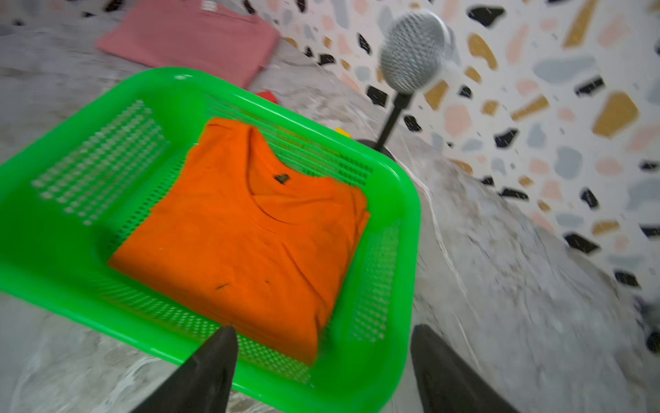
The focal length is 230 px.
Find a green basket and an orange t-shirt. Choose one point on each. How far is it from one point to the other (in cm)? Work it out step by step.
Green basket: pixel (83, 185), depth: about 24.3 cm
Orange t-shirt: pixel (244, 245), depth: about 27.9 cm
Offset in the image plane: about 17.0 cm
Depth offset = 27.9 - 24.3 = 3.6 cm
Straight-line distance = sqrt(offset in the image plane^2 + depth offset^2) = sqrt(17.0^2 + 3.6^2) = 17.4 cm
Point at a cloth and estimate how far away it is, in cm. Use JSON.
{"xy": [223, 43], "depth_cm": 47.8}
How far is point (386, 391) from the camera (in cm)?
17.5
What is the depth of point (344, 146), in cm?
30.5
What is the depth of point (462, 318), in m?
0.329
